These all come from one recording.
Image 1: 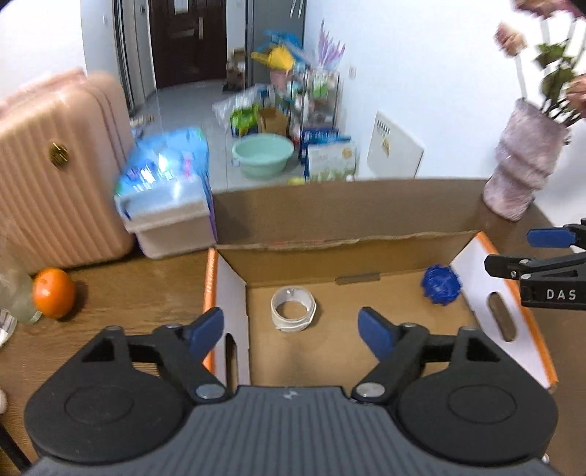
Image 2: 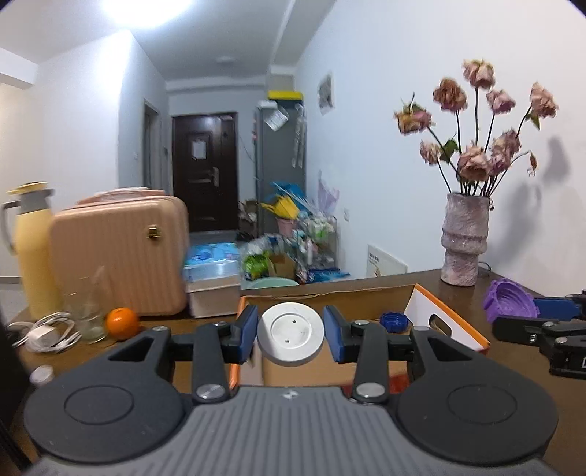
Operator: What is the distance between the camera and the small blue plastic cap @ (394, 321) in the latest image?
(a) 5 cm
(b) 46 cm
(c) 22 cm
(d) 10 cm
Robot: b
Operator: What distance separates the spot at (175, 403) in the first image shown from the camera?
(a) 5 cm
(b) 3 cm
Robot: a
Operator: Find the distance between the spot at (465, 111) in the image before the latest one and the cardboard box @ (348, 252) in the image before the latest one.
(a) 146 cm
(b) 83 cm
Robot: b
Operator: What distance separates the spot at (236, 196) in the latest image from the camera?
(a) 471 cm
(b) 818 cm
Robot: a
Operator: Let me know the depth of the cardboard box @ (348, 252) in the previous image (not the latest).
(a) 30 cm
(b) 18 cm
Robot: a
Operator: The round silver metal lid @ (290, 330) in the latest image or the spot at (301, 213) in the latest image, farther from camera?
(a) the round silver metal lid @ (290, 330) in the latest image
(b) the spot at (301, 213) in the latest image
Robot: b
